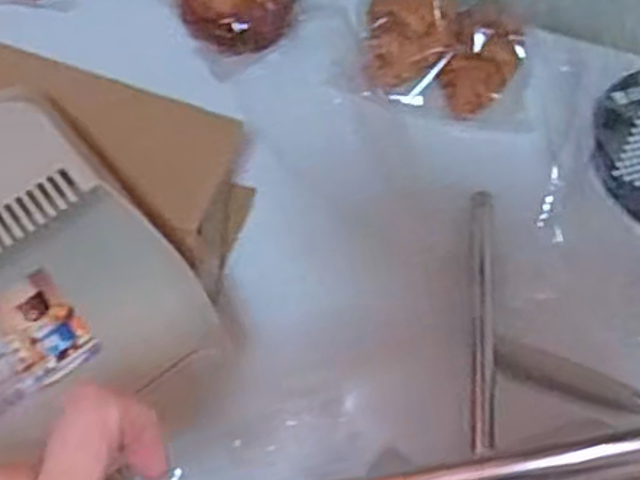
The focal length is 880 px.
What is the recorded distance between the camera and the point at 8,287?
0.588 m

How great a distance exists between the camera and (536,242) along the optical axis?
69.4 centimetres

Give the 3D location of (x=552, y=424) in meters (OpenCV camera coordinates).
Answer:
(0.163, 0.129, 0.618)

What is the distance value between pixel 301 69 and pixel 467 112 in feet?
0.488

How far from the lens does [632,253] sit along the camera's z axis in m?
0.694

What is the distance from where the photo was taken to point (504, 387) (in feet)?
2.091

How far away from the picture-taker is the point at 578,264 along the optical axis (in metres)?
0.682

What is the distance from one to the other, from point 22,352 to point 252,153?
27.0 cm

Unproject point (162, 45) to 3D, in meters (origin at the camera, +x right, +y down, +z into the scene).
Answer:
(-0.139, -0.171, 0.783)

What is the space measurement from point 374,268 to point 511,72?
217mm

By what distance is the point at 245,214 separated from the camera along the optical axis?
0.725 meters

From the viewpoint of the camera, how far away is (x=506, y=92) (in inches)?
30.26

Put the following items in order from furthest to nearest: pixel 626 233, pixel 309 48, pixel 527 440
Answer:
pixel 309 48
pixel 626 233
pixel 527 440

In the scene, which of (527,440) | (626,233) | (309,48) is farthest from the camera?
(309,48)

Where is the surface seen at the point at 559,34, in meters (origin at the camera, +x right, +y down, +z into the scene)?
(0.205, -0.176, 0.759)

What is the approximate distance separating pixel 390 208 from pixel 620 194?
0.612 feet

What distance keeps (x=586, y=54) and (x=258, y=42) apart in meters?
0.281

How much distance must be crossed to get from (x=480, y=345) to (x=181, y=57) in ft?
1.185

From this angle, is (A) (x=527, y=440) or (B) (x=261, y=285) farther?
(B) (x=261, y=285)

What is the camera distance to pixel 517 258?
693 millimetres

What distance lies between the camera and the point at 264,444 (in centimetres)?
62.8

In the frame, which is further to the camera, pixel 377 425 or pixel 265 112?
pixel 265 112

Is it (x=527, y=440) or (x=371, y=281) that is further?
(x=371, y=281)
